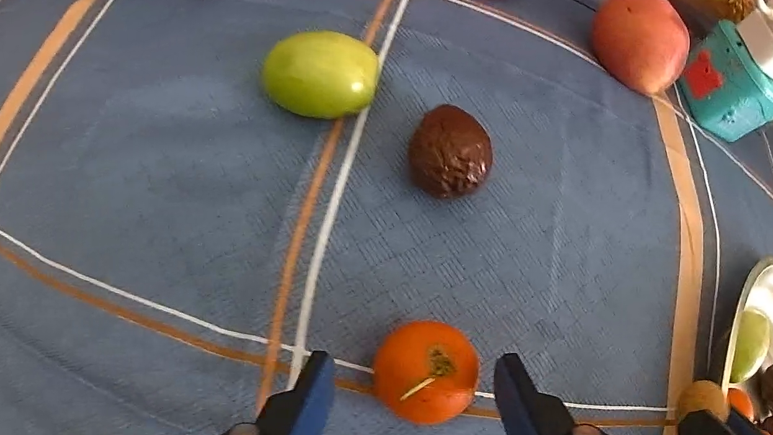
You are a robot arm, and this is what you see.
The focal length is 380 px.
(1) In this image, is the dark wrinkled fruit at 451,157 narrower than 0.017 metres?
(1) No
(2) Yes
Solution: (1) No
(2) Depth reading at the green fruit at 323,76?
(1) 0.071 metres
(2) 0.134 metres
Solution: (2) 0.134 metres
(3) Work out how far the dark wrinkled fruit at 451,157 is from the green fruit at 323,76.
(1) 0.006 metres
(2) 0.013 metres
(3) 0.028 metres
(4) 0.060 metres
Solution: (4) 0.060 metres
